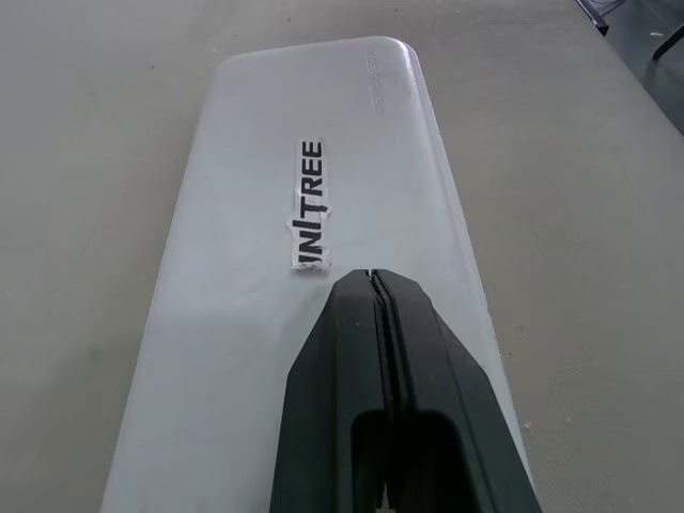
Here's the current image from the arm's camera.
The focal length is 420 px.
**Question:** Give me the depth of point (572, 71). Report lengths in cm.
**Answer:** approximately 20.2 cm

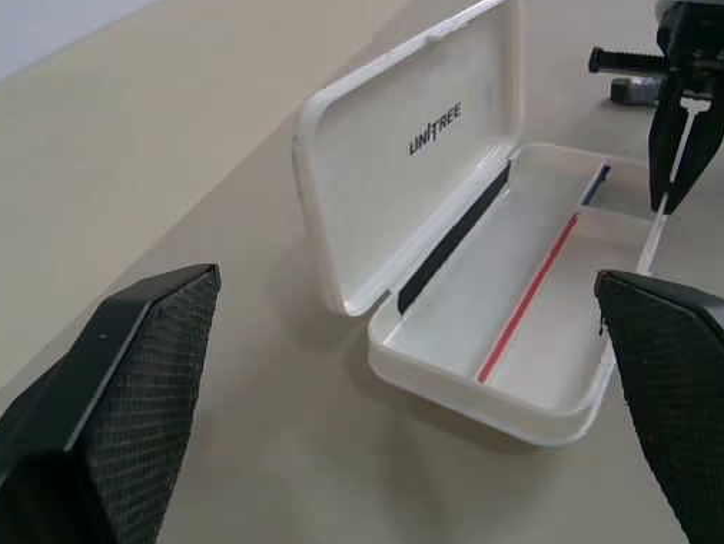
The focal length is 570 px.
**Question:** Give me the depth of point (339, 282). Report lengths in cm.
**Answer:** approximately 21.9 cm

